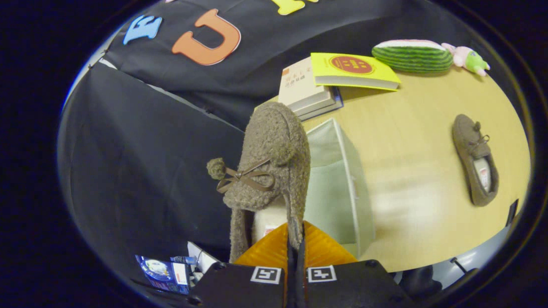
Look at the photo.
Input: Is the pale storage box seen at 342,184 further back in the scene than the wooden table seen at 419,174?
Output: Yes
Input: The surface at 380,55 and the surface at 282,189: which of them is farther from the lens? Tell me briefly.
Output: the surface at 380,55
Input: In terms of depth, which comes first from the camera: the surface at 183,200 or the yellow book seen at 352,69? Tell me briefly.
Output: The yellow book seen at 352,69, I think.
Input: How far back from the lens is the surface at 385,168, in m? Tell me briefly.
Output: Maybe 0.321 metres.
Input: What's the camera depth reading for the surface at 232,141, in m? Tell me briefly.
Output: Somewhere near 1.099 metres.
Input: closer to camera: the surface at 333,277 or the surface at 401,143? Answer in a sentence.
Output: The surface at 333,277 sits closer.
Input: How much distance lies between the yellow book seen at 352,69 and the pale storage box seen at 342,184, point to point, in m? Tell me briefly.
Output: Around 0.381 metres, point to point.
